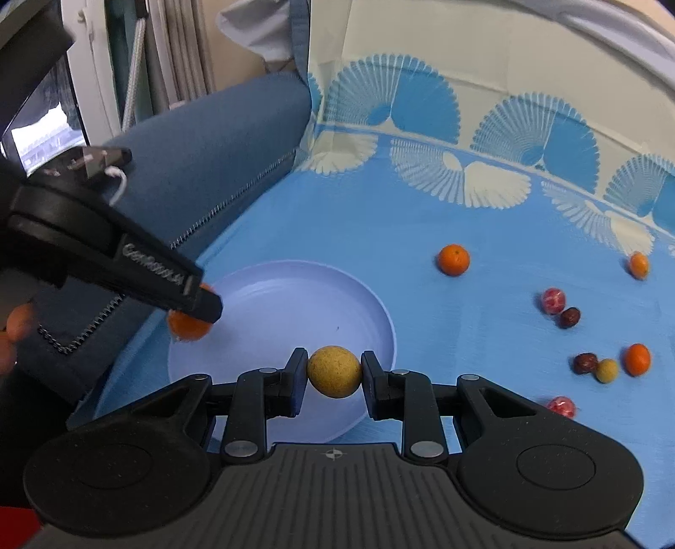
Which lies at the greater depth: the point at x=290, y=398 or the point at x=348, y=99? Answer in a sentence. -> Of the two, the point at x=290, y=398 and the point at x=348, y=99, the farther is the point at x=348, y=99.
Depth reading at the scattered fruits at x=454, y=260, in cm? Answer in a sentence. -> The camera sees the scattered fruits at x=454, y=260 at a depth of 35.1 centimeters.
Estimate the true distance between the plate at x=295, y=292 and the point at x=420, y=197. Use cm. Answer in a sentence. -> Taking depth into account, the plate at x=295, y=292 and the point at x=420, y=197 are 27.6 centimeters apart.
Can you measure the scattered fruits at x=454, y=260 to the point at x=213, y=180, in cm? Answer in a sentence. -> A straight line from the scattered fruits at x=454, y=260 to the point at x=213, y=180 would be 32.1 centimeters long.
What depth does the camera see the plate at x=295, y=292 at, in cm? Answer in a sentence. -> The plate at x=295, y=292 appears at a camera distance of 33.0 centimeters.
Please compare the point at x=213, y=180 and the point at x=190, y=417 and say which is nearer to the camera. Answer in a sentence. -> From the camera's viewpoint, the closer of the point at x=213, y=180 and the point at x=190, y=417 is the point at x=190, y=417.
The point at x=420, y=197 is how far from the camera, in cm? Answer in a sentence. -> The point at x=420, y=197 appears at a camera distance of 48.1 centimeters.
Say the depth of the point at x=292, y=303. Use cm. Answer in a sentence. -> The depth of the point at x=292, y=303 is 32.2 centimeters.
